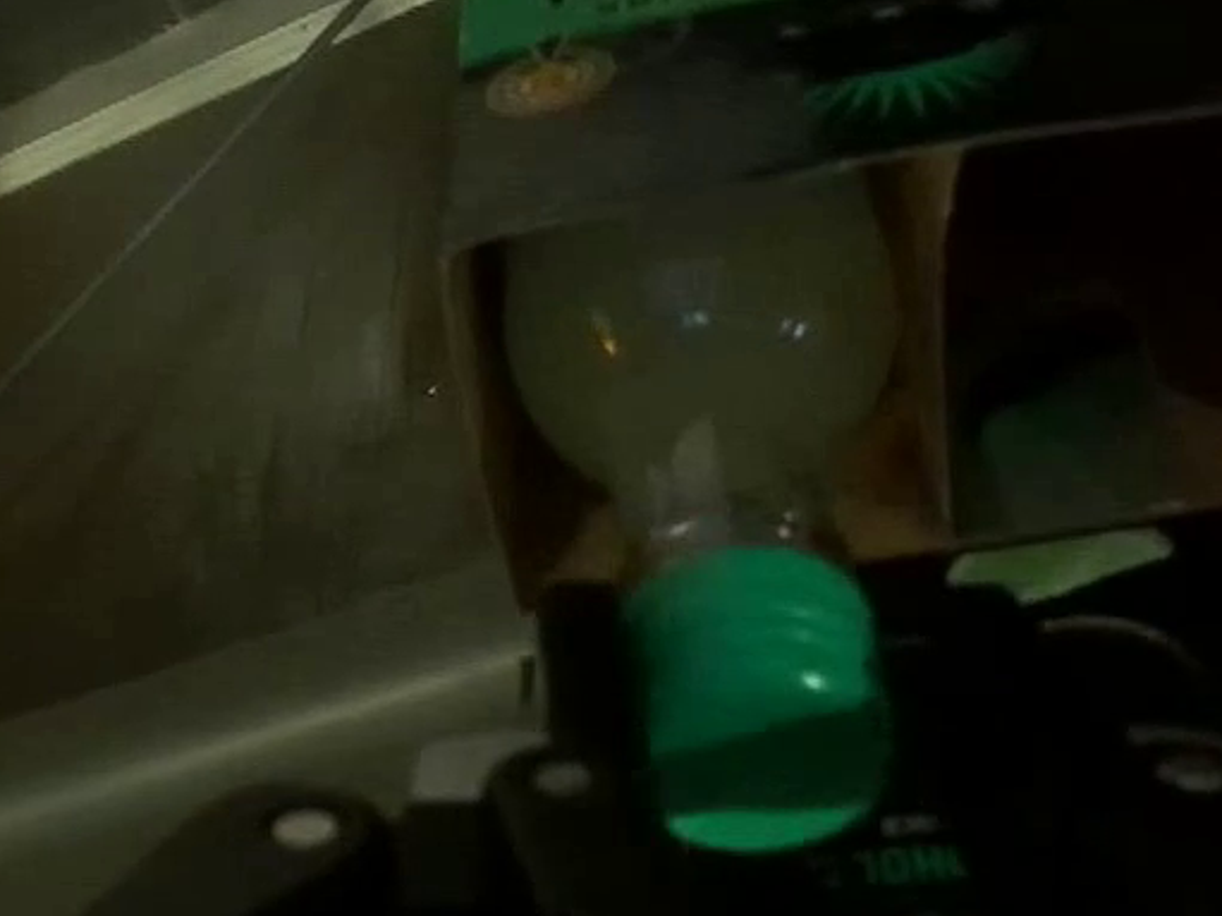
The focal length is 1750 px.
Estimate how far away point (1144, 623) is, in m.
0.20
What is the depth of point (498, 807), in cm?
12.4
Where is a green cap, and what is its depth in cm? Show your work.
Location: (752, 618)
Edge pixels: (736, 549), (788, 848)
Size in pixels = √((788 − 736)² + (848 − 549)²) = 303 px
True size ≈ 2.7 cm
Distance from the camera = focal length × true size / size in pixels = 1750 × 2.7 / 303 = 15.6 cm
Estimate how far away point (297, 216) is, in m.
0.83
